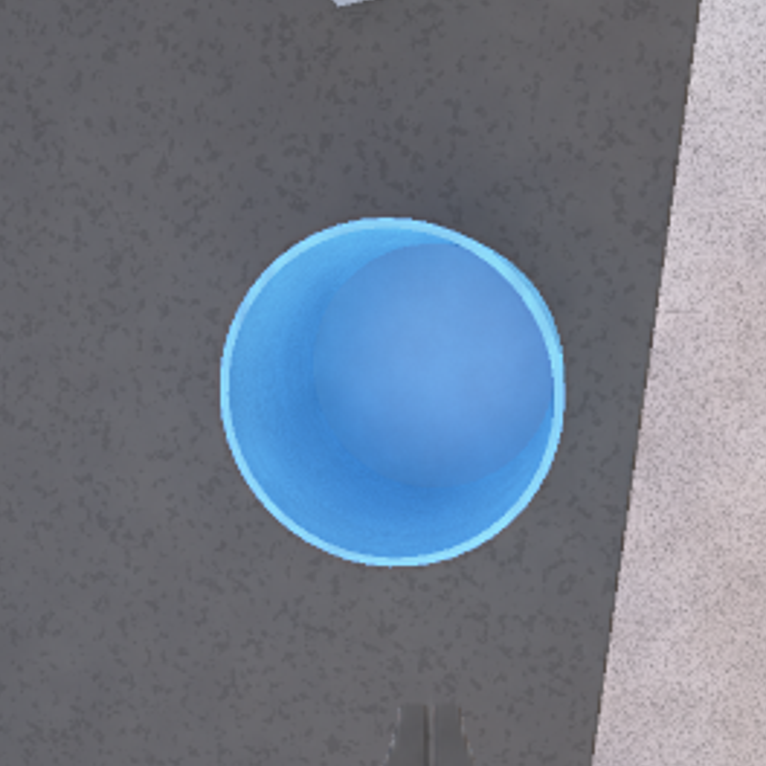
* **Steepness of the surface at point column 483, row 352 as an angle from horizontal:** 0°
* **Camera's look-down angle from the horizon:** 77°
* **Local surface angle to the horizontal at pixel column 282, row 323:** 89°
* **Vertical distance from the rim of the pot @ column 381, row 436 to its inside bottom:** 11.9 cm
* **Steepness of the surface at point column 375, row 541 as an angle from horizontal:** 89°
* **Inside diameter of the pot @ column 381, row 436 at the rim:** 13.1 cm
